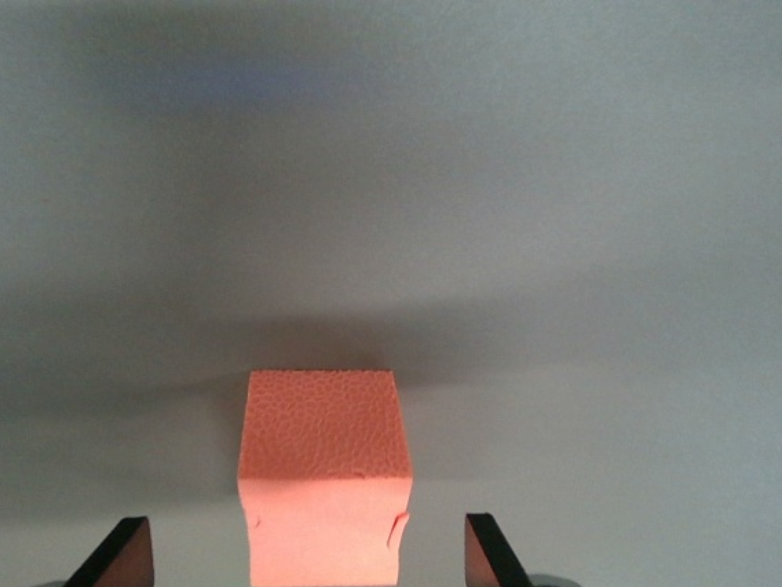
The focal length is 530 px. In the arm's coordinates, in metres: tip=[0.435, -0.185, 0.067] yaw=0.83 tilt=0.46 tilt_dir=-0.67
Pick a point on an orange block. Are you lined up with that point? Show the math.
Orange block: at (324, 469)
Where the gripper would land: (310, 459)
Offset right in the image ≈ 0.005 m
Offset up in the image ≈ 0.000 m
Image right, in the arm's axes = (cos(yaw), sin(yaw)) = (cos(0.83), sin(0.83)) = (0.675, 0.738)
Image up, in the arm's axes = (-sin(yaw), cos(yaw)) = (-0.738, 0.675)
Move = offset right × image right + offset up × image up = 0.005 × (0.675, 0.738) + 0.000 × (-0.738, 0.675) = (0.003, 0.004) m
New position = tip + move = (0.435, -0.185) + (0.003, 0.004) = (0.438, -0.181) m
Length of the move = √(0.003² + 0.004²) = 0.005 m
Lined up (within 0.02 m)? 0.005 < 0.02, so yes
